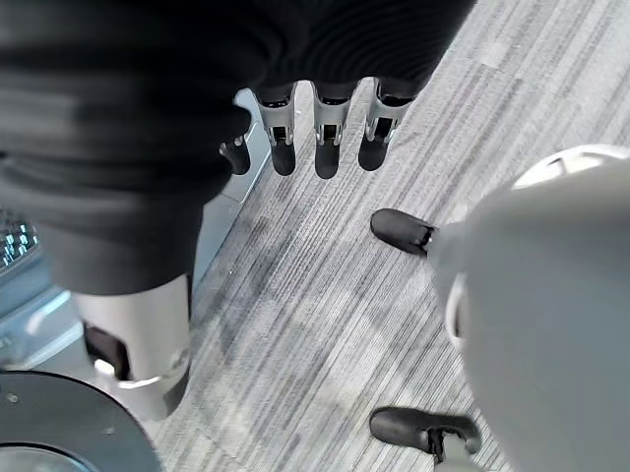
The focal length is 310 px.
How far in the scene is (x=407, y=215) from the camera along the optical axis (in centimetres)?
55.0

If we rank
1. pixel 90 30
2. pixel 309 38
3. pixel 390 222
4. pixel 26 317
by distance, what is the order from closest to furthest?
1. pixel 90 30
2. pixel 309 38
3. pixel 26 317
4. pixel 390 222

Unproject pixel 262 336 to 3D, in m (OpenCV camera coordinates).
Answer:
(-0.074, 0.168, 0.606)

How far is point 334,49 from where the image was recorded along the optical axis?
7.2 centimetres

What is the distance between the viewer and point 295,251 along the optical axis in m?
0.60

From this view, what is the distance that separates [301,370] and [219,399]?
180mm

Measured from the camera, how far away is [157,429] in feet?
2.12

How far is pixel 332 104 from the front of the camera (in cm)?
13.6

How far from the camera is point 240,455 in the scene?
0.60 m

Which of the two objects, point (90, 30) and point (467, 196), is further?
point (467, 196)

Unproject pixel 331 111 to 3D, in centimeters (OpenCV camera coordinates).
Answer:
(1.4, -6.4, 14.2)

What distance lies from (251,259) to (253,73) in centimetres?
56.2

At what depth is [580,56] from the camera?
0.55 m

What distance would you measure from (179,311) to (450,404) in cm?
59.8

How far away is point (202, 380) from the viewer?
0.63 metres

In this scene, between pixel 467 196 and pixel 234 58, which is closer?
pixel 234 58

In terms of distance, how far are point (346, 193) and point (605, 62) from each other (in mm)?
513

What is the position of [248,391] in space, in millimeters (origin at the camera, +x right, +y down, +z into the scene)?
(-100, 275, 607)

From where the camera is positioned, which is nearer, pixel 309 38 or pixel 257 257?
pixel 309 38

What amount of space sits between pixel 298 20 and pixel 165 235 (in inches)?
1.95

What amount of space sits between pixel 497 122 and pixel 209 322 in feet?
2.17

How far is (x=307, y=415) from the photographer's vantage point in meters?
0.58

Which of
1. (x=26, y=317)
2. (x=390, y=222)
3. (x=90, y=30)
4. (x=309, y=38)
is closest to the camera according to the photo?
(x=90, y=30)
